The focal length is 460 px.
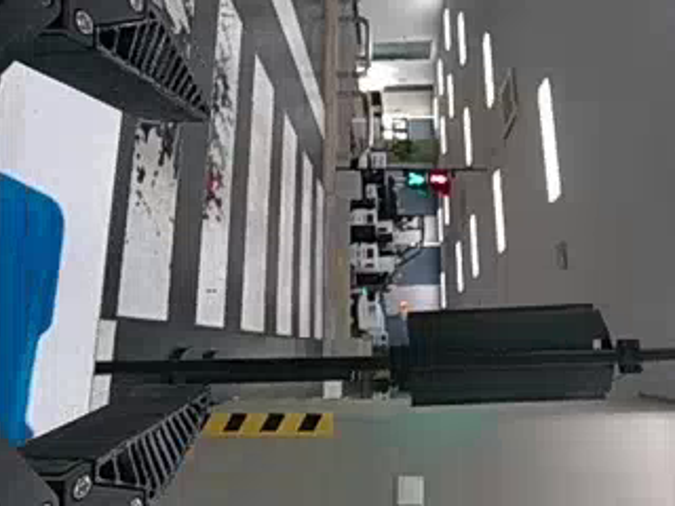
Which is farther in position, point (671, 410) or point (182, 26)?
point (182, 26)

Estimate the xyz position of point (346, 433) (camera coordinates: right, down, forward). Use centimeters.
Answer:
(5.1, 88.2, 224.0)

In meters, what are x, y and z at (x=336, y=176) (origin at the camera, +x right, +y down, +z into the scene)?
(0.000, -1.237, 7.388)

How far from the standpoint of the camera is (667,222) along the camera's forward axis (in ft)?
8.205

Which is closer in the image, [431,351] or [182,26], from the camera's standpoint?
[431,351]

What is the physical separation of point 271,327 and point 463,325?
2713 mm

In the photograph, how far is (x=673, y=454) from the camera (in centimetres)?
198.4

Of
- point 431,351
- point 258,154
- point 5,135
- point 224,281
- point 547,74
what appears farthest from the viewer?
point 547,74

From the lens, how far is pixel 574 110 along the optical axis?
376.6 cm

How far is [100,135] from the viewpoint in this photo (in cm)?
63.2

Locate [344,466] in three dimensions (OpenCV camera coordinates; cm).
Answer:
(4.0, 103.5, 221.1)

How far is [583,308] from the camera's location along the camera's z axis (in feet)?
5.263

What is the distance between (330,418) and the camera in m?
2.270

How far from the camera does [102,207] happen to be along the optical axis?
0.636 metres

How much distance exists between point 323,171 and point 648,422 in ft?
17.978

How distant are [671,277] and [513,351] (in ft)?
5.170

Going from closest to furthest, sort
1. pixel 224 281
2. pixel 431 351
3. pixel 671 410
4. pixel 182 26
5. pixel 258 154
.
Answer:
pixel 431 351, pixel 671 410, pixel 182 26, pixel 224 281, pixel 258 154

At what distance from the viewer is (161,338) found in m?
2.284

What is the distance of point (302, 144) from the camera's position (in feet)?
18.196

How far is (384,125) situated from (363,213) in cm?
167.6

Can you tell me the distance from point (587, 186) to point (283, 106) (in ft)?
9.857

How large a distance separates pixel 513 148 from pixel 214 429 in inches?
179.95

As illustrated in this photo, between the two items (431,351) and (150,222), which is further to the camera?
(150,222)
